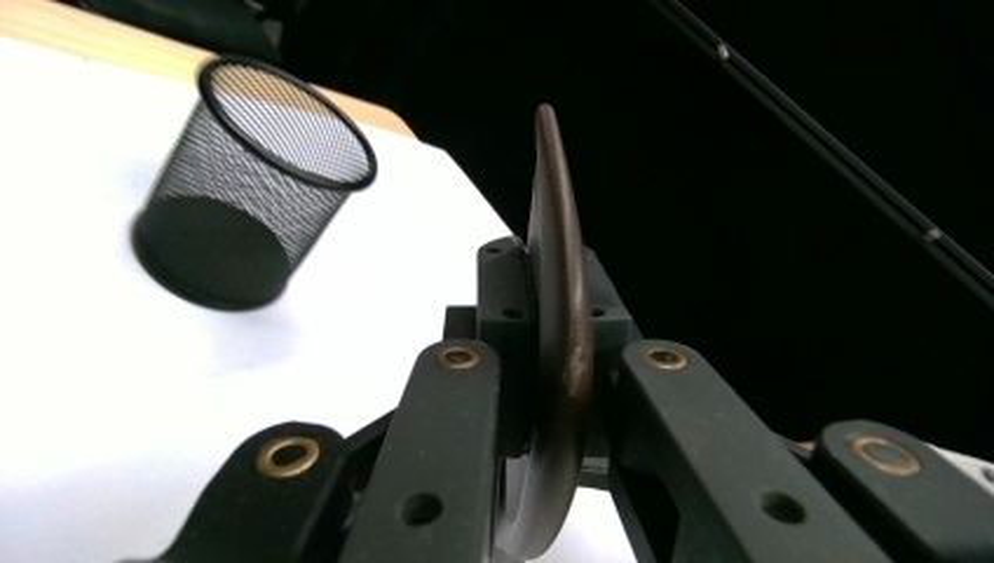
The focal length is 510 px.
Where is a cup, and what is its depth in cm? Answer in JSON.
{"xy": [244, 191], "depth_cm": 22.3}
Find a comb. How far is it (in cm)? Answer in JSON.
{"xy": [559, 292], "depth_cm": 8.1}
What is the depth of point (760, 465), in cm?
5.5
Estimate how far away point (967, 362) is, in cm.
90.7
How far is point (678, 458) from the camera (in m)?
0.058
